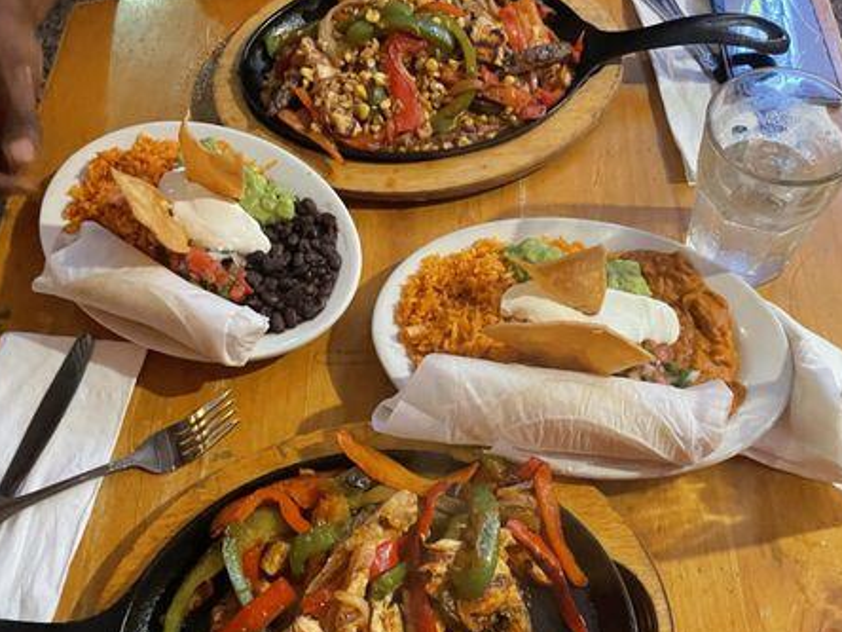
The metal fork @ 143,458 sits 80.9 centimetres from the camera.
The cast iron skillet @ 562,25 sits 102.1 centimetres from the camera.
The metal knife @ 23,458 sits 80.6 centimetres from the camera.
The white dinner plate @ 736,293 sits 83.5 centimetres from the camera.
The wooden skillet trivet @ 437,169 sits 93.4 centimetres from the camera.
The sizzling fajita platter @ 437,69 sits 96.7 centimetres from the camera.
